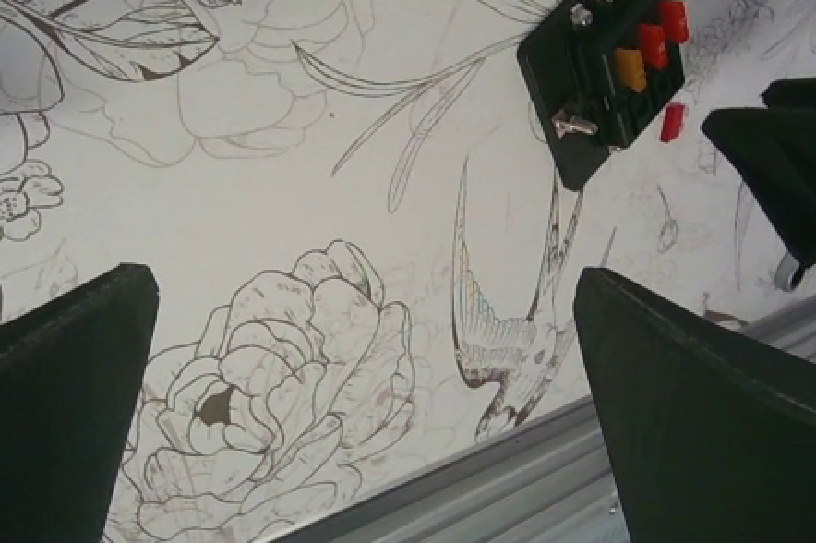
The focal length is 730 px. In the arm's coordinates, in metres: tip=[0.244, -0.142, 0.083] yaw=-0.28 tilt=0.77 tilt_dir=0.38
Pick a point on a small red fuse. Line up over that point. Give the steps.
Small red fuse: at (672, 13)
Spot straight below the gripper: (180, 161)
Error right in the picture: about 0.199 m
Error up in the picture: about 0.023 m
Picture right, in the arm's axes = (cos(yaw), sin(yaw)) = (cos(-0.28), sin(-0.28)) = (0.961, -0.276)
Picture up, in the arm's axes = (-sin(yaw), cos(yaw)) = (0.276, 0.961)
Move = error right * picture right + error up * picture up = 0.199 * (0.961, -0.276) + 0.023 * (0.276, 0.961) = (0.198, -0.033) m
Target = tip + move = (0.244, -0.142) + (0.198, -0.033) = (0.442, -0.175) m
Distance to move = sqrt(0.198^2 + (-0.033)^2) = 0.201 m
Lined up already (within 0.02 m)? 0.201 >= 0.02, so no
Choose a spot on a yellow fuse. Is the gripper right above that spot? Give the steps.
Yellow fuse: at (632, 69)
Spot straight below the gripper: (180, 161)
Error right in the picture: about 0.176 m
Error up in the picture: about 0.005 m
Picture right, in the arm's axes = (cos(yaw), sin(yaw)) = (cos(-0.28), sin(-0.28)) = (0.961, -0.276)
Picture up, in the arm's axes = (-sin(yaw), cos(yaw)) = (0.276, 0.961)
Move = error right * picture right + error up * picture up = 0.176 * (0.961, -0.276) + 0.005 * (0.276, 0.961) = (0.171, -0.044) m
Target = tip + move = (0.244, -0.142) + (0.171, -0.044) = (0.415, -0.186) m
Distance to move = sqrt(0.171^2 + (-0.044)^2) = 0.177 m
Lined up (within 0.02 m)? 0.177 >= 0.02, so no
